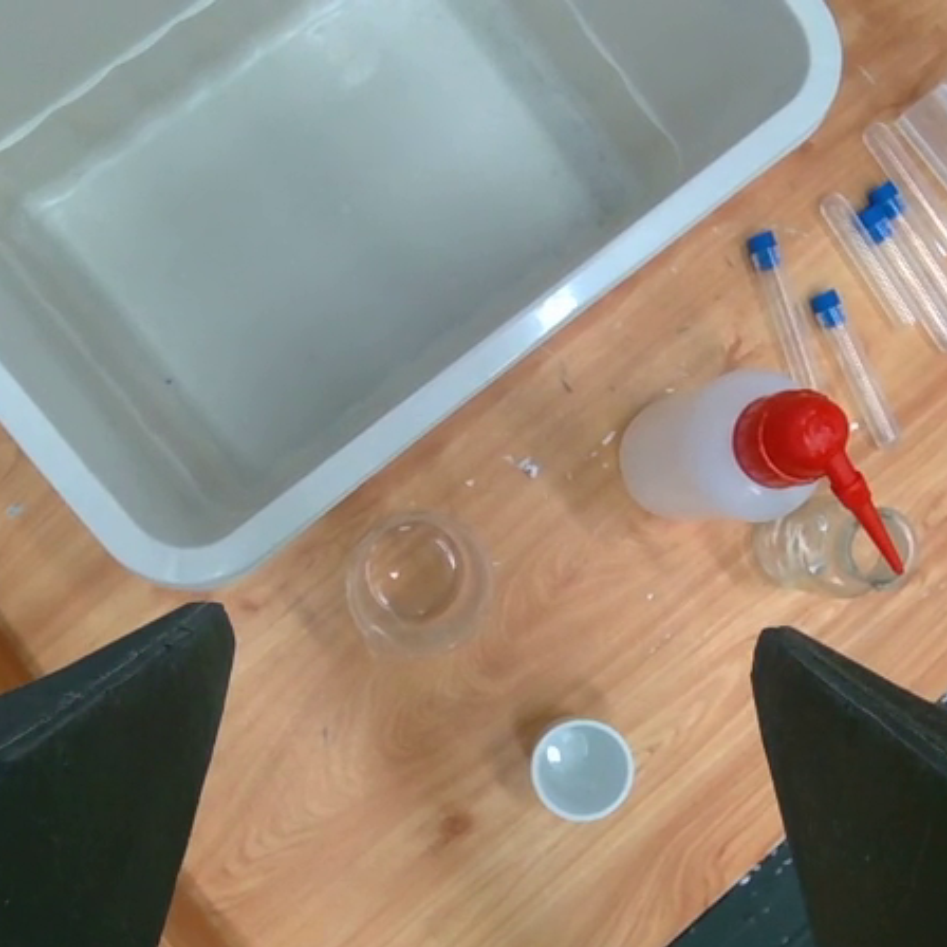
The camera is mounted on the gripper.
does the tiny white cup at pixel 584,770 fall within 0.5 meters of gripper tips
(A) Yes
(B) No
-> A
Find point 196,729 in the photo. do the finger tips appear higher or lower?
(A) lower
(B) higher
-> B
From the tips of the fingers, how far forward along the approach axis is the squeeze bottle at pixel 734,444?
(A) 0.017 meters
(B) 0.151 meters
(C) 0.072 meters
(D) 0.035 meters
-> B
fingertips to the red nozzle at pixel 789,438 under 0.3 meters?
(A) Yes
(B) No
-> A
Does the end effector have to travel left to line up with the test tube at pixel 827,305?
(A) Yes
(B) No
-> B
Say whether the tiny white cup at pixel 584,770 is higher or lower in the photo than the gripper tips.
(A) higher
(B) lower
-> B
